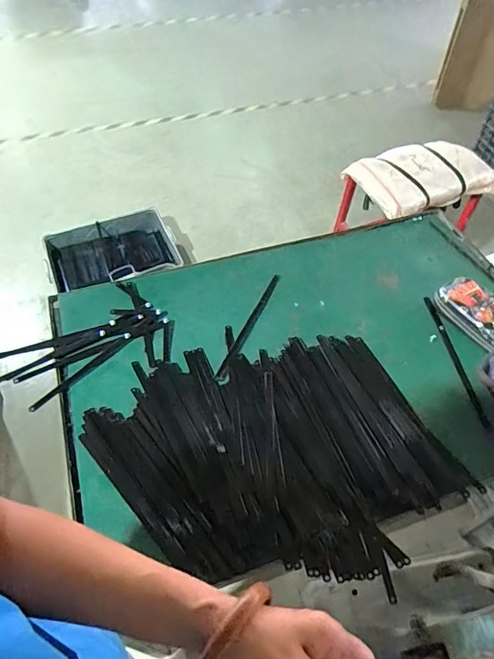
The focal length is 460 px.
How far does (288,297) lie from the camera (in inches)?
40.06

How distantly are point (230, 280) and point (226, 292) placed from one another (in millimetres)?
34

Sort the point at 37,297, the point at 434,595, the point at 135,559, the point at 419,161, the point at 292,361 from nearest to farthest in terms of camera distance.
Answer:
1. the point at 135,559
2. the point at 292,361
3. the point at 434,595
4. the point at 419,161
5. the point at 37,297

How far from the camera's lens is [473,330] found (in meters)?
0.918

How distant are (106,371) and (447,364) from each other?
2.189 feet

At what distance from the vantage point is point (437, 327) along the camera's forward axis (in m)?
0.973

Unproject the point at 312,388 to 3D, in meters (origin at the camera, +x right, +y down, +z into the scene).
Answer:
(0.123, 0.112, 0.869)

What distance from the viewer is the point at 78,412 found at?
32.82 inches

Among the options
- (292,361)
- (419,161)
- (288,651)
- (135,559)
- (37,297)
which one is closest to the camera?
(288,651)

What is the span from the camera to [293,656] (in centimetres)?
32.5

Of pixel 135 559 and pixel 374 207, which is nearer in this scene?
pixel 135 559

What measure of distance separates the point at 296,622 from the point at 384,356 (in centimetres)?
65.9

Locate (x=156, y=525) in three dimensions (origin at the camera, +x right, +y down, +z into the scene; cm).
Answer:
(-14.3, 31.1, 73.4)

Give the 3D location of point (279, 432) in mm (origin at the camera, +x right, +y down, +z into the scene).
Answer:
(57, 181, 808)

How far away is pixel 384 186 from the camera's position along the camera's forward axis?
5.189ft

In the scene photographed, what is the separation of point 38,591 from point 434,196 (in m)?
1.539

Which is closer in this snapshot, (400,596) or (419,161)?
(400,596)

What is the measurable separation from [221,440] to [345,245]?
59.7cm

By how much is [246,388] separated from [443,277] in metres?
0.553

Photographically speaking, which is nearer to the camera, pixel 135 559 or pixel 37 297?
pixel 135 559

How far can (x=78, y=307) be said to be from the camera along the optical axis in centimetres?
102.2

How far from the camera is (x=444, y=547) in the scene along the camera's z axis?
143.4 cm

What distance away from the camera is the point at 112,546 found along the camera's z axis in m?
0.400
